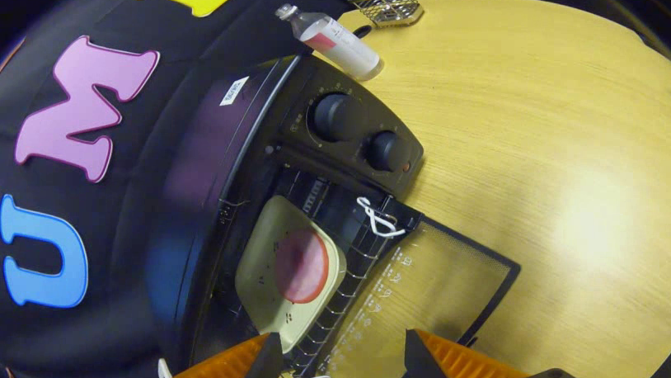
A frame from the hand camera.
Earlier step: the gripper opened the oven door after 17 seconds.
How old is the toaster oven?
The photo doesn't show how old the toaster oven is.

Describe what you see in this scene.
A black toaster oven with its glass door open sits on a light wooden table, and a pale tray with a round pink item on it is on the rack inside. A bottle lies on the table nearby, and large colourful letters are on a black surface behind the oven. Parts of an orange and black gripper show along the bottom edge.

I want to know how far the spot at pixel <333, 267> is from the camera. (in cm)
21.3cm

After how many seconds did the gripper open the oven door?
The gripper opened the oven door after 17 seconds.

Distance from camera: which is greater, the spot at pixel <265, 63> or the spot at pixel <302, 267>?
the spot at pixel <302, 267>

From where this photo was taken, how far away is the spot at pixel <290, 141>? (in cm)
16.7cm

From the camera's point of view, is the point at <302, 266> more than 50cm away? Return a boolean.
false

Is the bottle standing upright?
No, it's lying on its side.

